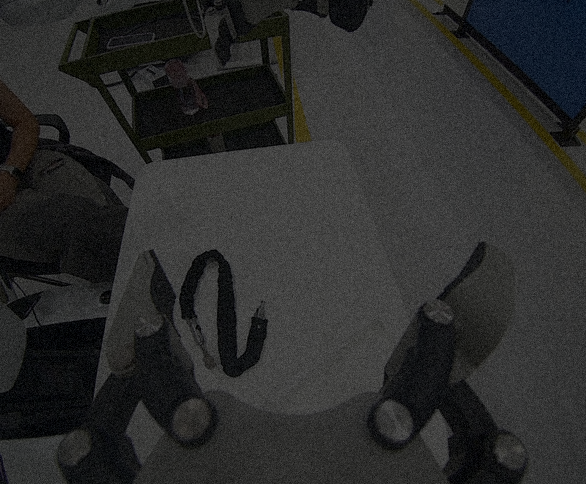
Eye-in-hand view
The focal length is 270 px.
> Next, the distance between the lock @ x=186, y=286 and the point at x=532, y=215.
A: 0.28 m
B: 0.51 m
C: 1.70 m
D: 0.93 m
C
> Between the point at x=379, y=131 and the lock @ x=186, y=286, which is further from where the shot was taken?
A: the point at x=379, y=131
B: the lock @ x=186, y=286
A
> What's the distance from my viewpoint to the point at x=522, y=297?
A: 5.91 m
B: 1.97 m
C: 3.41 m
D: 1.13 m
D
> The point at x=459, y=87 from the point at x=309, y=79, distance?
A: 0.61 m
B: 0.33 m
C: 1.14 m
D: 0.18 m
C
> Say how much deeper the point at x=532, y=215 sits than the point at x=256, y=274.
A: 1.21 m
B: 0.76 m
B
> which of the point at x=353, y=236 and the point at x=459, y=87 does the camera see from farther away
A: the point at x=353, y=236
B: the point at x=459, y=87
B
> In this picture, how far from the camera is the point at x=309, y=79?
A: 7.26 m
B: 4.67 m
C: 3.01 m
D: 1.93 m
D
